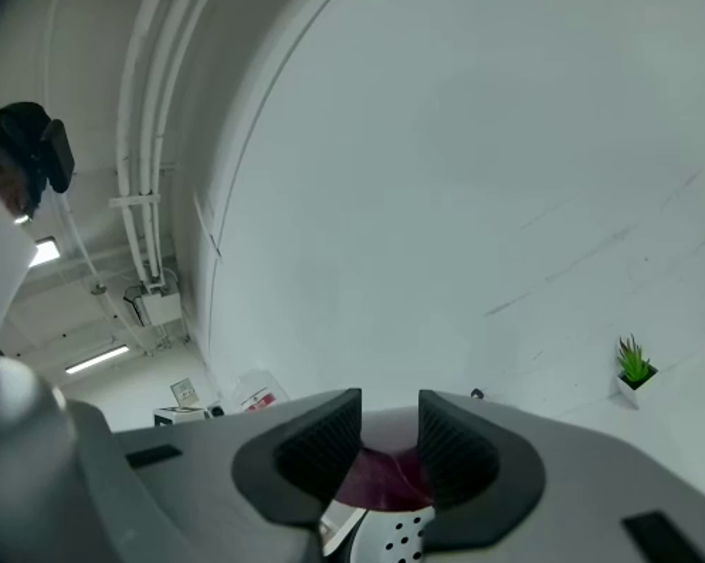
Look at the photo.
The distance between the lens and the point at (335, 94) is 505 millimeters.
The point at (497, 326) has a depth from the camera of 369 millimeters.
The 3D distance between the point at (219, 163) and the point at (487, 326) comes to 1696 millimeters.
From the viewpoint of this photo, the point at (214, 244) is 1395 millimeters away.
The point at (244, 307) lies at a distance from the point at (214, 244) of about 522 millimeters.
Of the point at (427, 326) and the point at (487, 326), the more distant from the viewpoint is the point at (427, 326).
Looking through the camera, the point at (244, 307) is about 1268 millimeters away.
